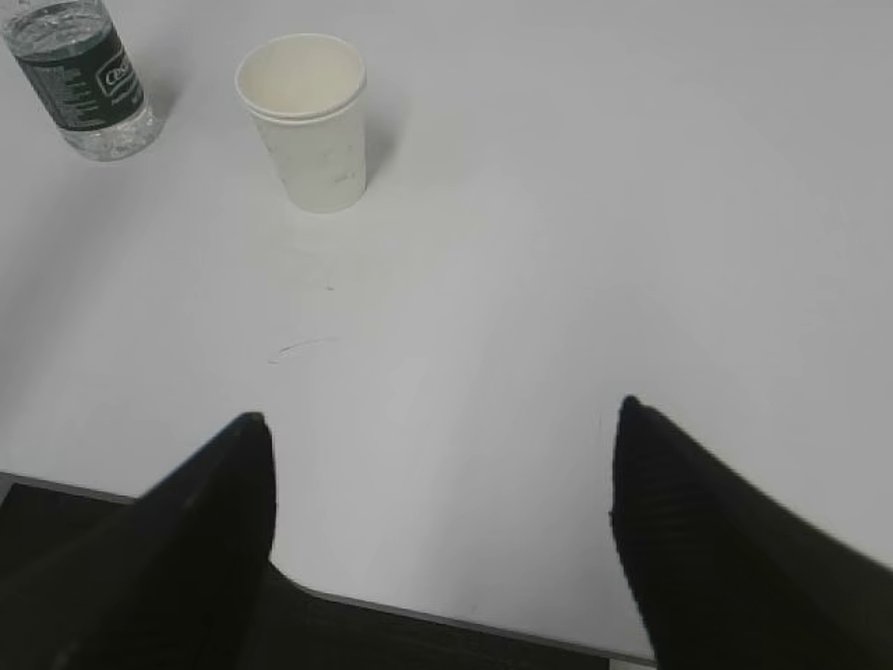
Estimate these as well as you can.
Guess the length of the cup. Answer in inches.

4.1 in

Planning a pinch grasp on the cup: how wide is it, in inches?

2.5 in

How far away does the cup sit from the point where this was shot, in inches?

14.4 in

